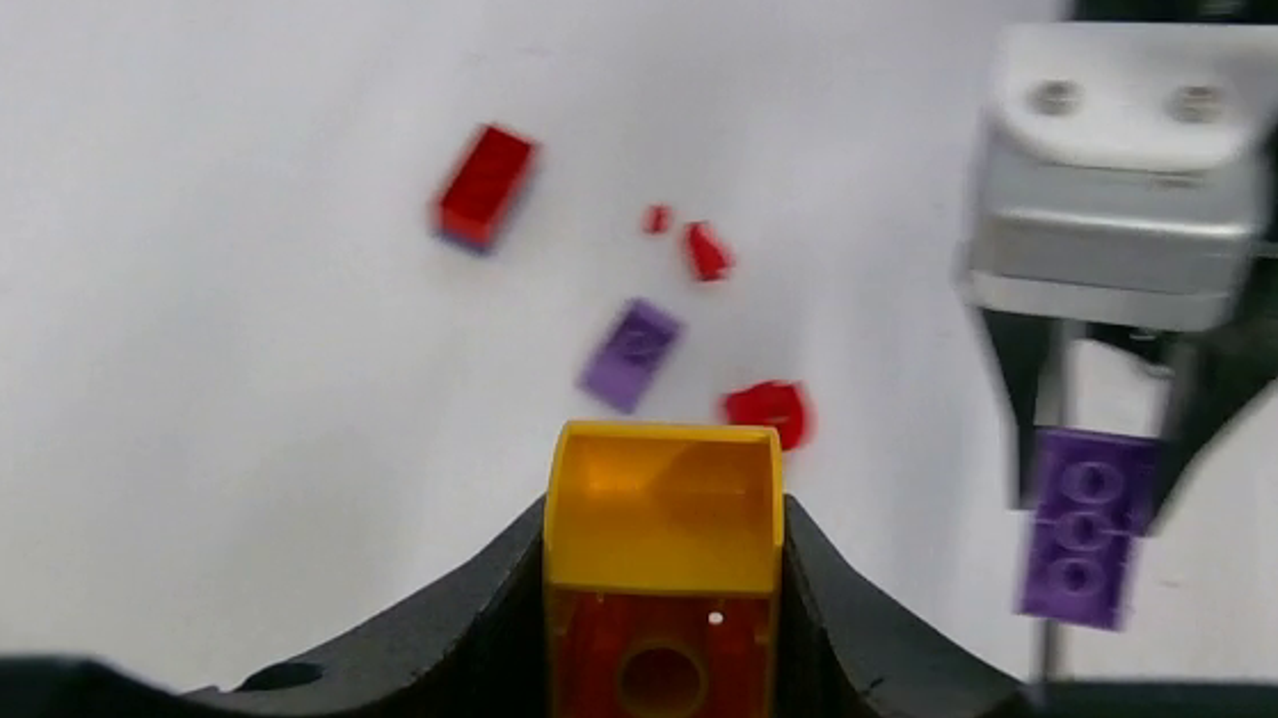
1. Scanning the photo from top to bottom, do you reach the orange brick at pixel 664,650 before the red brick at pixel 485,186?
No.
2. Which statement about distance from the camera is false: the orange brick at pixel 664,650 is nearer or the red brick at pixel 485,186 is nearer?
The red brick is nearer.
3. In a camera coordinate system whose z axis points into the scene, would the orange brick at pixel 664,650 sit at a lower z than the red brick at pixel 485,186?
Yes.
